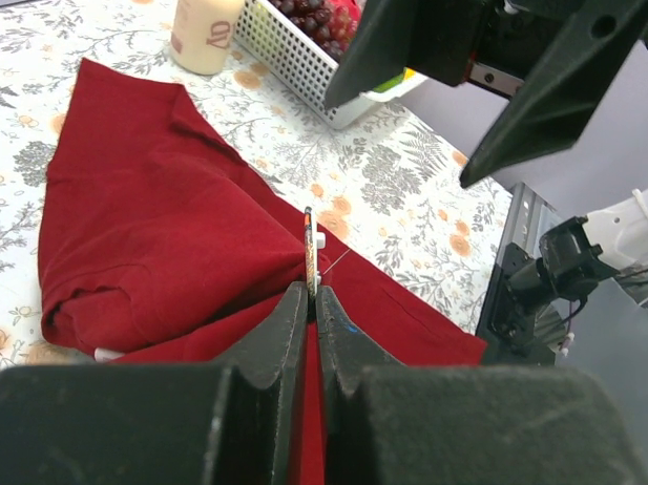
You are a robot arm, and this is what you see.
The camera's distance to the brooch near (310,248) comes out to 139mm.
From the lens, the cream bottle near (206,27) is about 508mm away.
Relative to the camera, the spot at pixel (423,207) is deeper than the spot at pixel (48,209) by 270mm.
